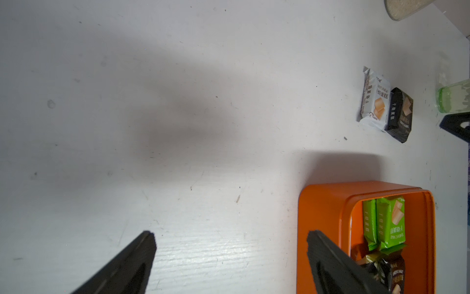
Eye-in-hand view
Input: Does shifting the gripper rightward move it toward the white packet @ (376, 96)?
Output: Yes
Input: Would the gripper's fingertips need to travel more than 20 cm in a straight line to reach the black packet @ (400, 113)?
Output: Yes
Input: Hey, how would you shift the green packet @ (390, 206) so it ends up where the black packet @ (400, 113) is? Use the camera's left/right, up/down and forward/back. [cm]
Output: 6.7 cm to the right; 12.9 cm up; 5.3 cm forward
Input: When the green packet @ (390, 206) is moved to the white packet @ (376, 96), is the motion up or down in the image?
Output: Up
Input: Is 8 cm forward too far, in the sense that the gripper's fingertips would go past the white packet @ (376, 96)?
Output: No
